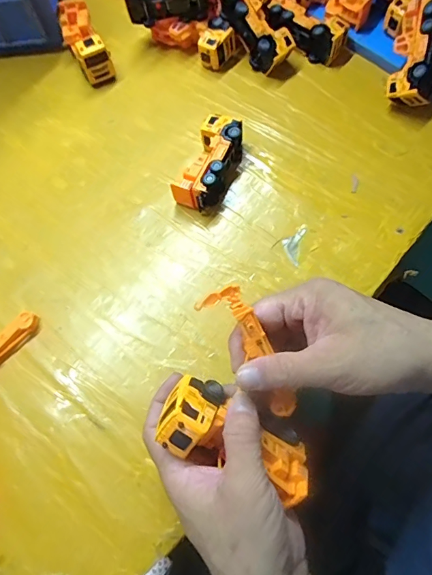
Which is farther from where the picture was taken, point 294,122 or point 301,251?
point 294,122

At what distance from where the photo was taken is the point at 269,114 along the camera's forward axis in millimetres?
493

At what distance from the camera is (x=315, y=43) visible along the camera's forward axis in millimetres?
506

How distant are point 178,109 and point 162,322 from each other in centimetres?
26.1

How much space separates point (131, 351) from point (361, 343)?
0.219 metres

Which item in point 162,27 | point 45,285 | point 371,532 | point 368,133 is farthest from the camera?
point 162,27

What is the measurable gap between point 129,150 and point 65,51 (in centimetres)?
19.3

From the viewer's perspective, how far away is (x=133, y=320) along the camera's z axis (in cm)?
40.1

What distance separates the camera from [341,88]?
50.4 cm

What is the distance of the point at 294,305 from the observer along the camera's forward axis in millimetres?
275

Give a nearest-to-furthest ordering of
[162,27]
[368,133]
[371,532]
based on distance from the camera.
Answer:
[371,532] < [368,133] < [162,27]

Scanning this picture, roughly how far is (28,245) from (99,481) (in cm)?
24.8

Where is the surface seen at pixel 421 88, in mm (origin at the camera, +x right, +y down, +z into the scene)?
(217, -210, 446)

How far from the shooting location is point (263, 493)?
23.7 centimetres

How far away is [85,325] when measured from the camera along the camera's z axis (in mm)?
401

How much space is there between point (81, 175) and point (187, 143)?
0.407ft

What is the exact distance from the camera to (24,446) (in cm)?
35.8

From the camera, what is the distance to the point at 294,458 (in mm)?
280

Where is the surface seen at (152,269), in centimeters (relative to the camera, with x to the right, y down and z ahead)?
(-6.4, -1.8, 42.0)

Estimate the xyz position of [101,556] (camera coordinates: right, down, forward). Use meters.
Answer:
(-0.088, 0.208, 0.320)

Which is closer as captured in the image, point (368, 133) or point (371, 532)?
point (371, 532)

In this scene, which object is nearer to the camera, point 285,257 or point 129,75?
point 285,257
